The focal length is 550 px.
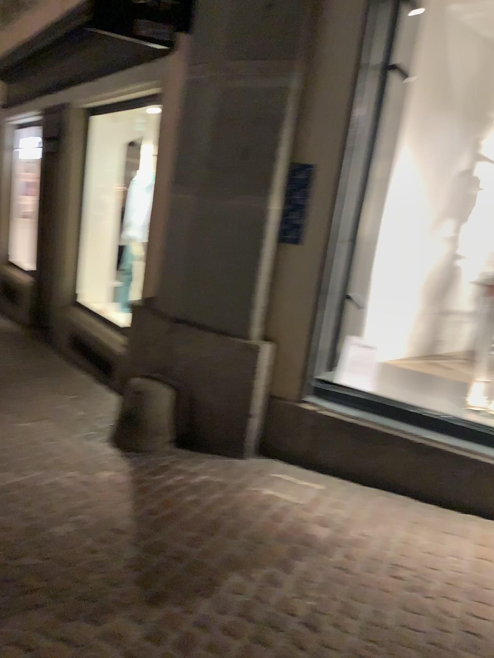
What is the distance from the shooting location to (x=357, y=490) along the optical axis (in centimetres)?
299

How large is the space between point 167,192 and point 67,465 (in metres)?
1.69

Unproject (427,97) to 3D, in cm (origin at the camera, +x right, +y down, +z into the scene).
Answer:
(136, -169, 410)

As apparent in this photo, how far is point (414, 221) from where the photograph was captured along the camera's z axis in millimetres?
4523

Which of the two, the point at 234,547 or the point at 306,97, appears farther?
the point at 306,97

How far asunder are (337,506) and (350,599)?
69cm

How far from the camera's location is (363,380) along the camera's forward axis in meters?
3.50

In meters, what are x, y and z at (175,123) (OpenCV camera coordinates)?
(-0.43, -1.20, 3.31)

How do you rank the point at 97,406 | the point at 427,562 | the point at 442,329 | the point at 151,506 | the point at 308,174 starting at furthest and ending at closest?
1. the point at 442,329
2. the point at 97,406
3. the point at 308,174
4. the point at 151,506
5. the point at 427,562

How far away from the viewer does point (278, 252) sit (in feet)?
10.4

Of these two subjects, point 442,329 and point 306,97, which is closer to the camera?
point 306,97

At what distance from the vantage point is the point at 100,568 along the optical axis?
6.97 feet

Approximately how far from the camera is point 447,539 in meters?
2.54

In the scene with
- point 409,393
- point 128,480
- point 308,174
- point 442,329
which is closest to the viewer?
point 128,480

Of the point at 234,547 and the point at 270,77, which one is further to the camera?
the point at 270,77

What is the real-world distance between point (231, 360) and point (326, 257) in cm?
85

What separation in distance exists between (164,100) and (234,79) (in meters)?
0.50

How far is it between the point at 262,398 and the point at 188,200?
1277 millimetres

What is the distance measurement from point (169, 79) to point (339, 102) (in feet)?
3.55

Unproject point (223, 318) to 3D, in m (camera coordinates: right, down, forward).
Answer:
(-0.13, -0.02, 3.31)

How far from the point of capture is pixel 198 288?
10.8 ft

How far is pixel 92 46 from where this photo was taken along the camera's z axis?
3.44 metres

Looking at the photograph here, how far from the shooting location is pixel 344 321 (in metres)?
4.42
